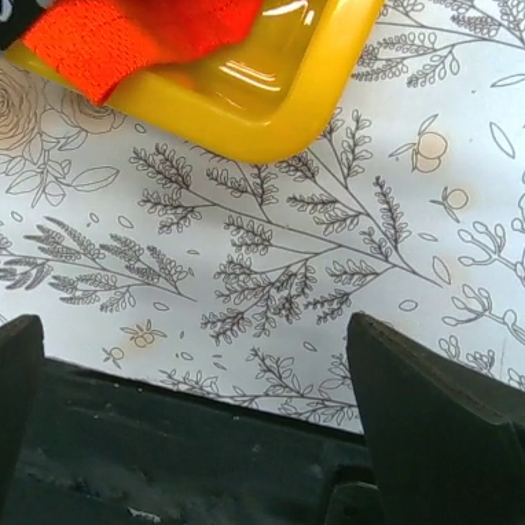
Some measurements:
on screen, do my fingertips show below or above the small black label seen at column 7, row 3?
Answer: The fingertips appear below the small black label seen at column 7, row 3 in the 2D image.
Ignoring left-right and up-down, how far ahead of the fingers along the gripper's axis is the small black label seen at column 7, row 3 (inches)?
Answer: Around 1.9 inches forward.
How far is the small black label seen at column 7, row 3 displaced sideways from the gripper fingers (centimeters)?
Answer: 4.5 centimeters left, approximately.
